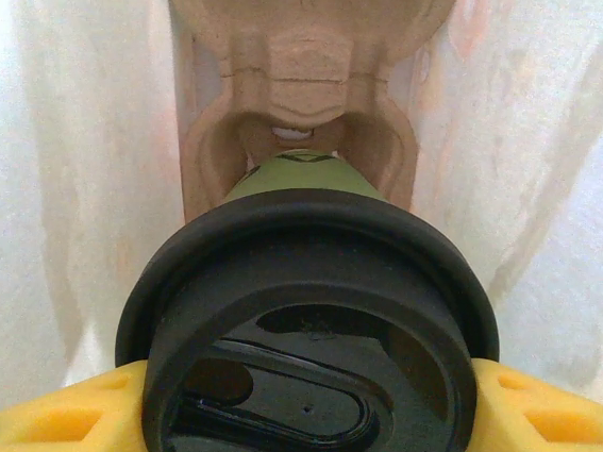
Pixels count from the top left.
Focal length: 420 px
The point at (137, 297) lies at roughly 88 millimetres from the camera.
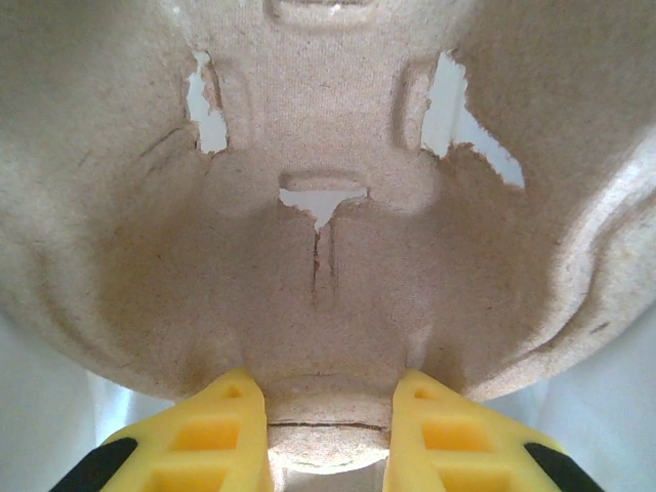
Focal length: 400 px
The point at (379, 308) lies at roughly 90 millimetres from the camera.
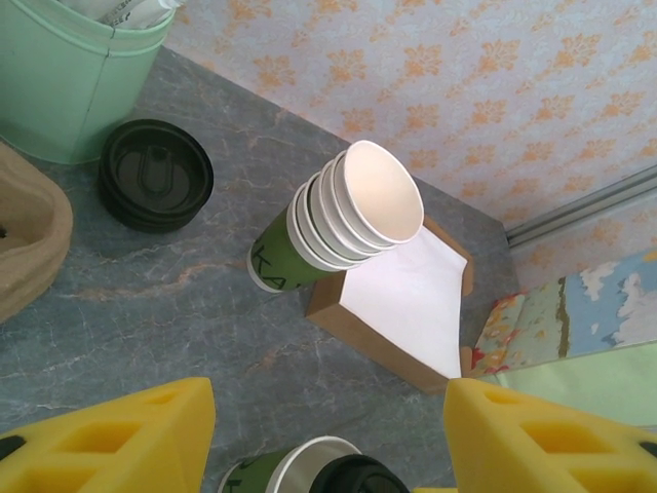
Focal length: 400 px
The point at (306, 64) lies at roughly 507 millimetres from the camera.
